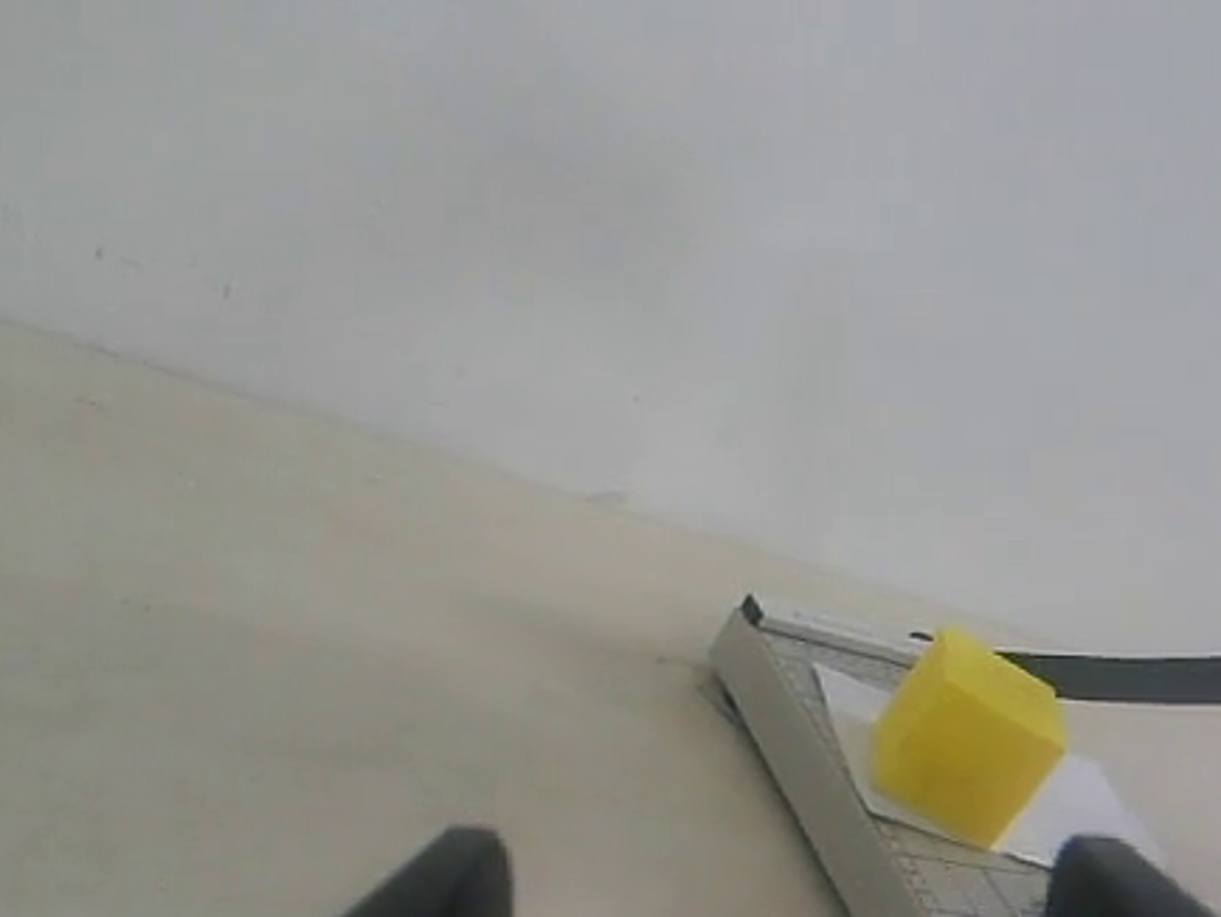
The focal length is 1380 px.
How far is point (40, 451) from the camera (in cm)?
58.6
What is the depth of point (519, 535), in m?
0.710
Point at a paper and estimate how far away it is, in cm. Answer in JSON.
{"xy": [1076, 803], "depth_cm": 67.4}
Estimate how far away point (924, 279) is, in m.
0.758
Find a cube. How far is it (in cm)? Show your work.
Position in the image: (969, 732)
Edge pixels: (921, 814), (1016, 668)
Span in the image = sqrt((1016 - 921)**2 + (814 - 668)**2) = 174 px
Real span ~ 7.8 cm
Distance from the camera = focal length * real span / span in the image = 1380 * 7.8 / 174 = 61.9 cm
